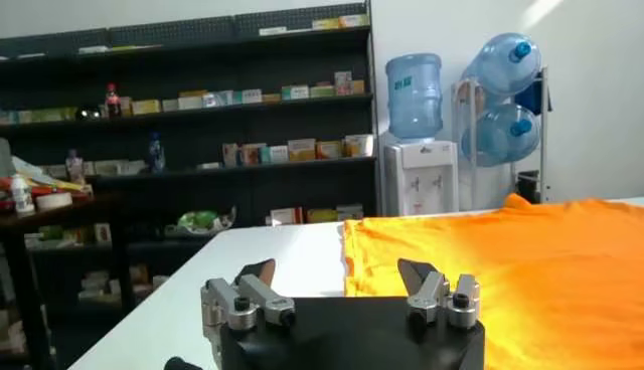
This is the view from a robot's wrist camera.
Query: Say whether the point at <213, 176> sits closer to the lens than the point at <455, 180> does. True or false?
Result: false
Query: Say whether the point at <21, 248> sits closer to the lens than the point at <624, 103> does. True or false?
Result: true
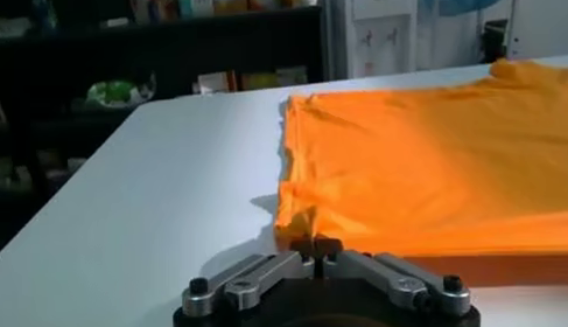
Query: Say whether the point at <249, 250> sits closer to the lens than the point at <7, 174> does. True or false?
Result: true
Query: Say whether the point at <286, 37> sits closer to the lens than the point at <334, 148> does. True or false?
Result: false
